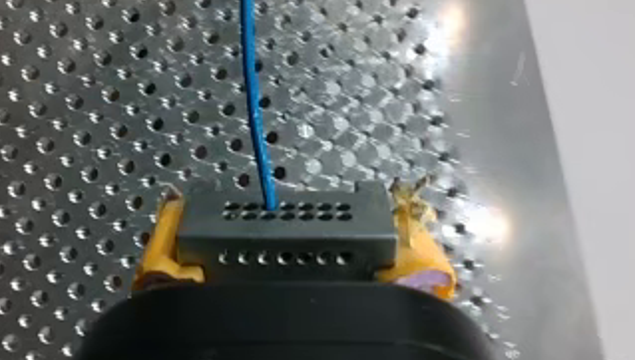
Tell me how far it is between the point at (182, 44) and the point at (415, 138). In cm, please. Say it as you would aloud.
Fourteen centimetres.
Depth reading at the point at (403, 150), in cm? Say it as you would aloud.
Thirty-three centimetres.
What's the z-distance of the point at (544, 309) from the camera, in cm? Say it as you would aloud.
Thirty-three centimetres.
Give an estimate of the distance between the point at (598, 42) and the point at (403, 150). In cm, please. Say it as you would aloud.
Thirteen centimetres.
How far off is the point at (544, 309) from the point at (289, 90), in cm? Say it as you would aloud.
Eighteen centimetres.
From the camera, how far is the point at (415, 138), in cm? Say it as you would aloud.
Thirty-three centimetres.
